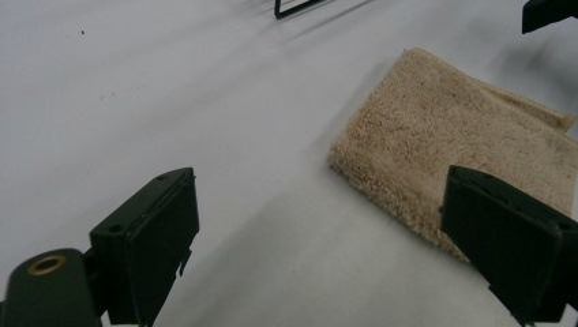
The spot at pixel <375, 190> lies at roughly 15.5 cm from the camera.
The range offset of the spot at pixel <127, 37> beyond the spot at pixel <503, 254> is 13.2 cm.
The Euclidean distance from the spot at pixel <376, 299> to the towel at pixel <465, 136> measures 11.2 cm.
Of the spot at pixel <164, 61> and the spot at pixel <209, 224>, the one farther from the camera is the spot at pixel <164, 61>.
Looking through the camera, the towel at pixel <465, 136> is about 17.9 cm away.
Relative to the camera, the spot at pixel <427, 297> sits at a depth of 14.0 cm.
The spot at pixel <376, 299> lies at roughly 13.6 cm from the camera.
